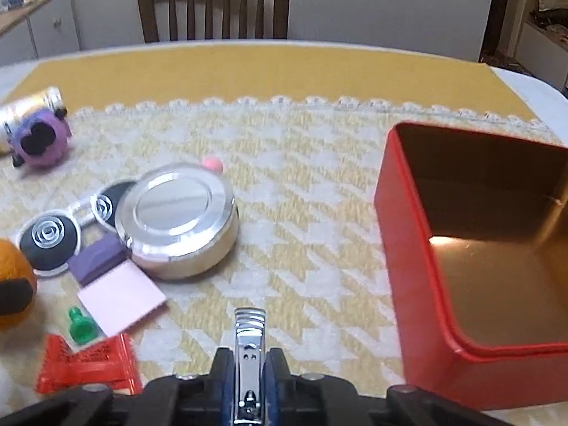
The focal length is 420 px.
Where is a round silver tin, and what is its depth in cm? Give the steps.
Pixel: (175, 227)
Edges: (128, 248), (232, 192)
Size in the image = sqrt((232 - 128)**2 + (248 - 192)**2) = 118 px
True size ~ 7.2 cm
Depth = focal length * true size / size in the image = 420 * 7.2 / 118 = 25.6 cm
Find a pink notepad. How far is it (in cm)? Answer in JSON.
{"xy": [121, 298], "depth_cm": 24.1}
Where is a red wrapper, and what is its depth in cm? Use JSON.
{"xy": [90, 363], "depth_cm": 20.4}
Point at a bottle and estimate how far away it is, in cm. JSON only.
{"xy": [4, 130], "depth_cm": 34.8}
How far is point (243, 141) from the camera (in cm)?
36.6
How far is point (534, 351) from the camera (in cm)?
15.2
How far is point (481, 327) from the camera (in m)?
0.231
